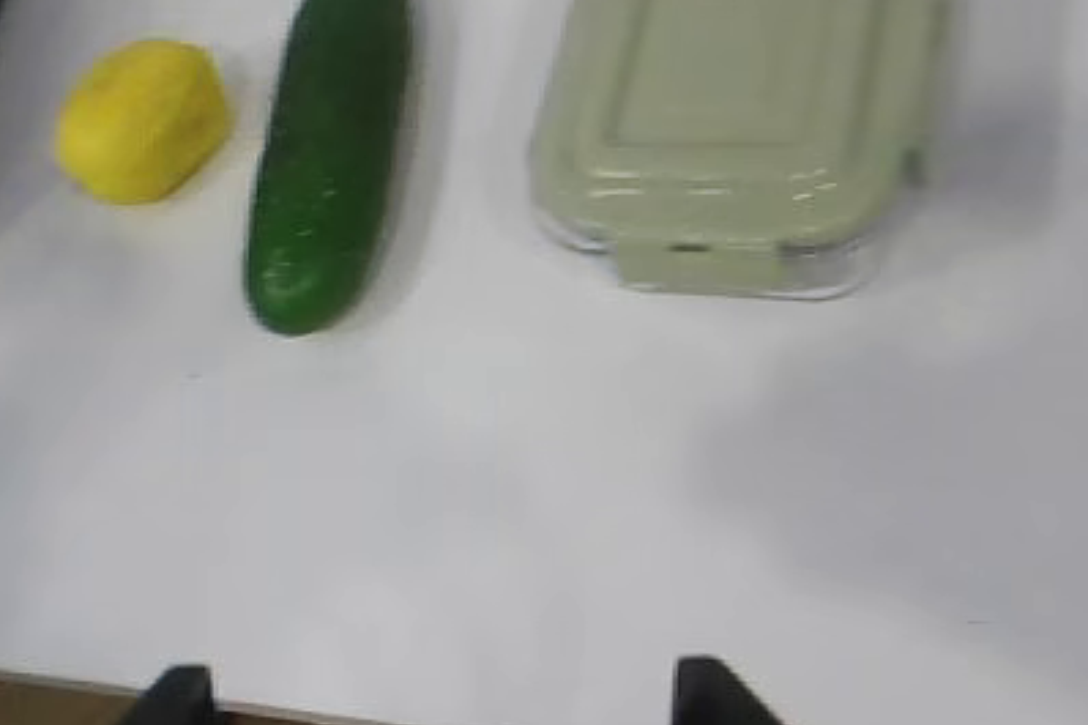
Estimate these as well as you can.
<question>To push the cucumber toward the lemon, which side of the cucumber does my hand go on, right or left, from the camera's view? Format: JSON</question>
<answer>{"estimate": "right"}</answer>
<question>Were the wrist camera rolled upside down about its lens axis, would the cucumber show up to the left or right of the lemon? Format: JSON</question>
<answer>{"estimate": "left"}</answer>
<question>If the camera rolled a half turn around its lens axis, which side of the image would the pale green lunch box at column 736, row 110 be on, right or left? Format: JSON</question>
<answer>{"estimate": "left"}</answer>
